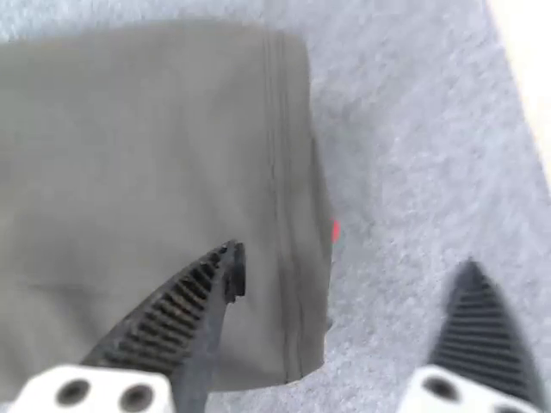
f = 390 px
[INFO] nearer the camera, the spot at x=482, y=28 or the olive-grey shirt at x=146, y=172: olive-grey shirt at x=146, y=172
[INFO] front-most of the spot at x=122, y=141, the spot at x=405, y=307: spot at x=122, y=141
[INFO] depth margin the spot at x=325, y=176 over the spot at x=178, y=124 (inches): 3.4
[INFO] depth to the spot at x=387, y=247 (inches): 10.7
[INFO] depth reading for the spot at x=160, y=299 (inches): 3.1
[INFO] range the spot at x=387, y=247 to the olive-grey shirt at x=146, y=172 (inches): 6.9
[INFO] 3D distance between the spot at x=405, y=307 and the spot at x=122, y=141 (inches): 8.4
